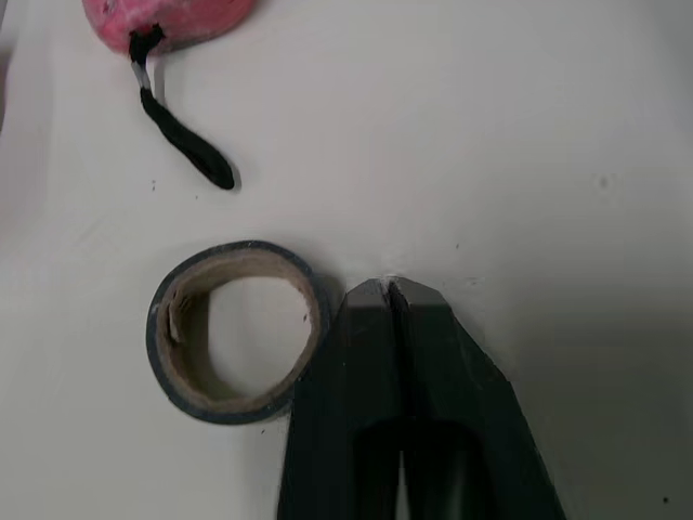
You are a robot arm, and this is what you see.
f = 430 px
Of the two, the pink tape measure located at (164,16) and pixel (174,303), the one nearest the camera is pixel (174,303).
Between pixel (196,120) and pixel (188,307), the more distant from the lens is pixel (196,120).
The direct distance between pixel (196,120) and the tape roll located at (233,330) works out to 2.7 in.
The actual distance between pixel (520,315) and the pink tape measure located at (164,16) is close to 5.3 in.
From where the picture was taken, the tape roll located at (233,330) is about 4.0 in away.
In camera coordinates, pixel (509,244) has a depth of 4.2 in.
The range from the camera to pixel (433,362) is 2.6 in.
The distance from the camera to pixel (203,505) comes out to 3.5 in.
